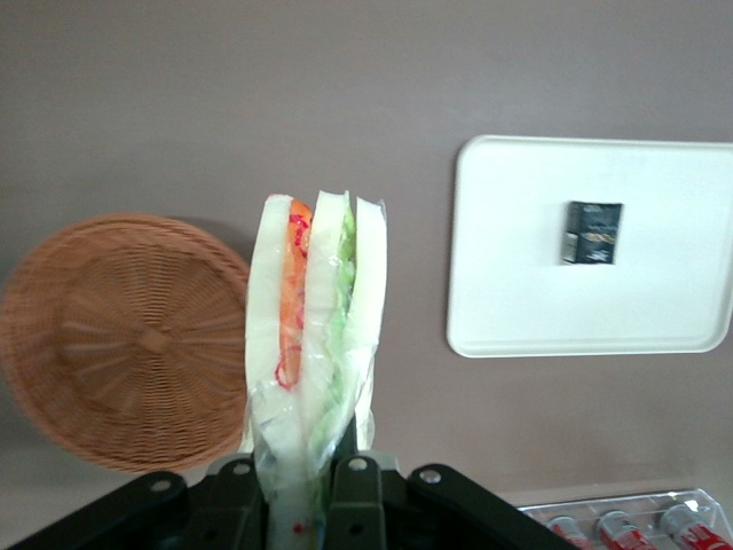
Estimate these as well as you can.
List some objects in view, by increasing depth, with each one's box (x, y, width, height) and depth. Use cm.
small black box: [562, 202, 61, 62]; 50.9 cm
brown wicker basket: [0, 214, 249, 258]; 51.1 cm
white tray: [447, 136, 286, 222]; 56.6 cm
clear plastic container: [520, 488, 213, 62]; 63.5 cm

